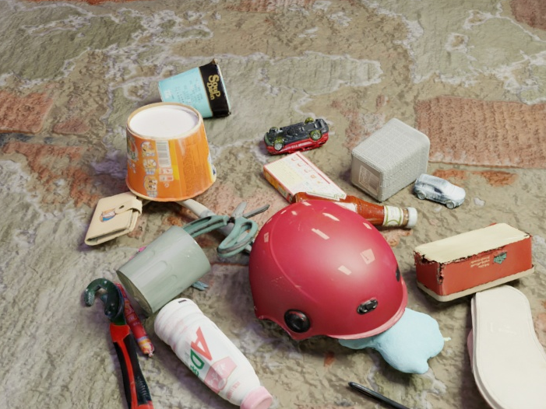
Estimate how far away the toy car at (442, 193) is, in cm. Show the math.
Edges: (414, 183), (464, 200)
Real size across the line of sight ~ 9.2 cm
Size in pixels = sqrt((464 - 414)**2 + (200 - 183)**2) = 53 px
Focal length ~ 710 px
Depth = focal length * real size / size in pixels = 710 * 9.2 / 53 = 123.2 cm
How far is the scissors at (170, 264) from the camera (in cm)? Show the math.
Edges: (129, 295), (199, 245)
Real size across the line of sight ~ 13.3 cm
Size in pixels = sqrt((199 - 129)**2 + (295 - 245)**2) = 86 px
Depth = focal length * real size / size in pixels = 710 * 13.3 / 86 = 109.8 cm
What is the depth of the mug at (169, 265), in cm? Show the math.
Edges: (128, 296), (198, 243)
Real size across the line of sight ~ 12.4 cm
Size in pixels = sqrt((198 - 128)**2 + (296 - 243)**2) = 88 px
Depth = focal length * real size / size in pixels = 710 * 12.4 / 88 = 100.0 cm
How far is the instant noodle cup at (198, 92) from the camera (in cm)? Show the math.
Edges: (158, 89), (225, 89)
Real size across the line of sight ~ 12.7 cm
Size in pixels = 225 - 158 = 67 px
Depth = focal length * real size / size in pixels = 710 * 12.7 / 67 = 134.6 cm
